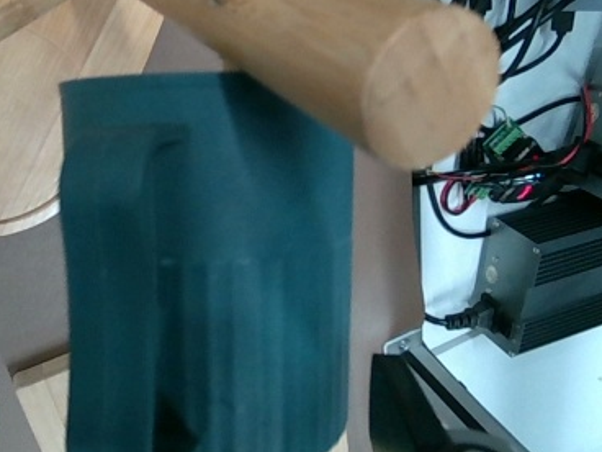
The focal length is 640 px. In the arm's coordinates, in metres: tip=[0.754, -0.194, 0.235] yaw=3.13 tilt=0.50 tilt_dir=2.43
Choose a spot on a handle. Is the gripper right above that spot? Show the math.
Handle: pixel (131, 442)
Spot straight below the gripper: (182, 391)
Gap right in the image ≈ -0.020 m
Gap up in the image ≈ 0.019 m (as if seen from straight overhead; perspective puts the point's pixel below the landing spot)
Image right, in the arm's axes = (cos(yaw), sin(yaw)) = (cos(3.13), sin(3.13)) = (-1.000, 0.012)
Image up, in the arm's axes = (-sin(yaw), cos(yaw)) = (-0.012, -1.000)
Move = gap right × image right + gap up × image up = -0.020 × (-1.000, 0.012) + 0.019 × (-0.012, -1.000) = (0.020, -0.019) m
New position = tip + move = (0.754, -0.194) + (0.020, -0.019) = (0.774, -0.213) m
Length of the move = √(0.020² + (-0.019)²) = 0.028 m
Lined up (within 0.02 m)? 0.028 ≥ 0.02, so no
